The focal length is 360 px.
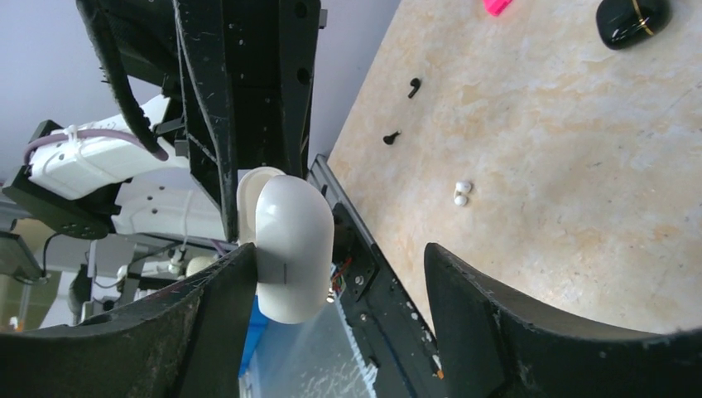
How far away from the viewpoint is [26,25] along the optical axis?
568 millimetres

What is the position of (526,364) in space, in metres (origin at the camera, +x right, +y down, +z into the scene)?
(0.033, 0.030, 0.066)

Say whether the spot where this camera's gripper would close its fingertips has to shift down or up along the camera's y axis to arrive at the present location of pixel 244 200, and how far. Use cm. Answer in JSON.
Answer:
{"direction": "up", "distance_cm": 2.1}

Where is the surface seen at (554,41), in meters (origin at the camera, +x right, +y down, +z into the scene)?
(0.202, -0.160, 0.353)

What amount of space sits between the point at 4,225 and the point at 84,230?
17.05 inches

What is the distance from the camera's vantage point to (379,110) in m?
0.636

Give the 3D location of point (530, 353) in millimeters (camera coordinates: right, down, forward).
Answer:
(32, 28, 64)

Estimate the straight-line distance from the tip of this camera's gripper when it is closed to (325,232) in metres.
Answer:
0.018

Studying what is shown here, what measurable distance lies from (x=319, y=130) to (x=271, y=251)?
2.321 feet

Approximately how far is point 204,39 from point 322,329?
1.729 ft

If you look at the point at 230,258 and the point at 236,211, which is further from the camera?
the point at 236,211

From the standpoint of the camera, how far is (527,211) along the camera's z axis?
33.3 centimetres

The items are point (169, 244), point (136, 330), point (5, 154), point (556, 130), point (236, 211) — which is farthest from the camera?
point (169, 244)

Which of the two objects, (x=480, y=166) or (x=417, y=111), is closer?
(x=480, y=166)

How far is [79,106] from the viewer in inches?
25.58

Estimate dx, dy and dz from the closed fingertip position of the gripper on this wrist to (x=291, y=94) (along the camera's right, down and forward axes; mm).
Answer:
(-26, -73, 29)

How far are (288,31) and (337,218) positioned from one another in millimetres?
487

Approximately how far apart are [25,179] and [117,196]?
9.2cm

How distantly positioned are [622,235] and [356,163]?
0.454 meters

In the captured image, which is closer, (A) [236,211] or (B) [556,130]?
(A) [236,211]

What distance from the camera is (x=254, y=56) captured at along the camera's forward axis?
0.191m

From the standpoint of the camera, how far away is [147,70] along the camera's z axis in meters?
0.265

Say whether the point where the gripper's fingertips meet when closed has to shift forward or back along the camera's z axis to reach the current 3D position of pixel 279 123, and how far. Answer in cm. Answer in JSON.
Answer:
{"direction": "forward", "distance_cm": 4.9}

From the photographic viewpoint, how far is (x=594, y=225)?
0.278 meters

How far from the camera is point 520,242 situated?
13.04 inches

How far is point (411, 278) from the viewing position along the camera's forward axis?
451mm

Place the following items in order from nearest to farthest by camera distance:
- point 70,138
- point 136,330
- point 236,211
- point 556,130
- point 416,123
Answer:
point 136,330 < point 236,211 < point 556,130 < point 70,138 < point 416,123
